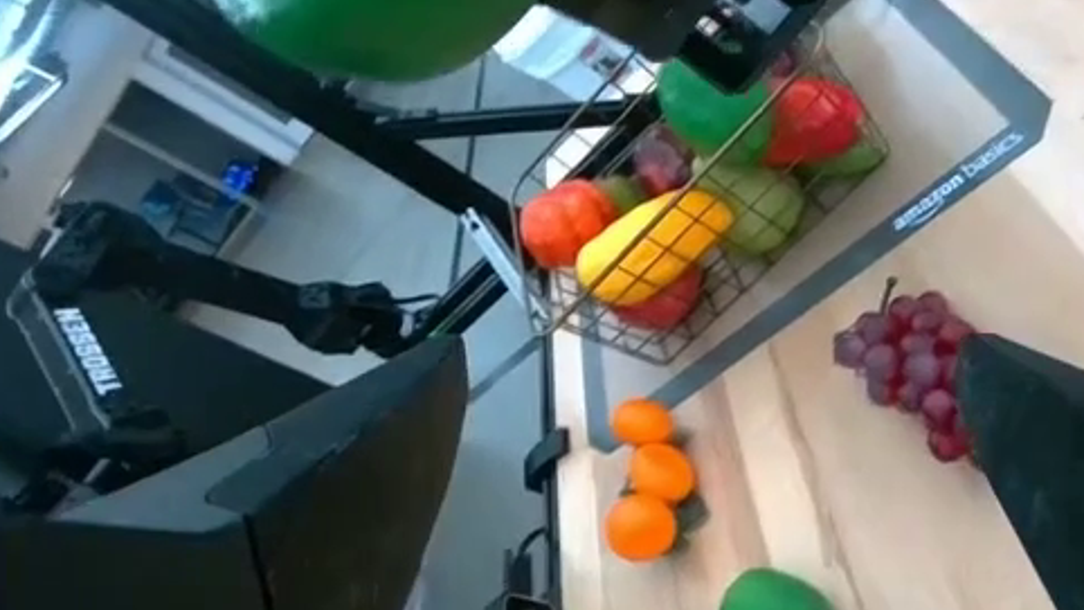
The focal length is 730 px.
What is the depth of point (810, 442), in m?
0.442
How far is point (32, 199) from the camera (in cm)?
474.3
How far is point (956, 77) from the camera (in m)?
0.503
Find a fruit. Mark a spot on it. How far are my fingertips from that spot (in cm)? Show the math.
Where the fingertips would meet: pixel (709, 363), depth: about 10.9 cm
Fruit: pixel (639, 525), depth: about 45.2 cm
Forward = object depth - fingertip depth = 45.2 - 10.9 = 34.3 cm
Right of the fingertips: about -1.0 cm
Down from the fingertips: about 16.0 cm
Distance = sqrt(forward^2 + right^2 + down^2) = sqrt(34.3^2 + (-1.0)^2 + 16.0^2) = 37.9 cm
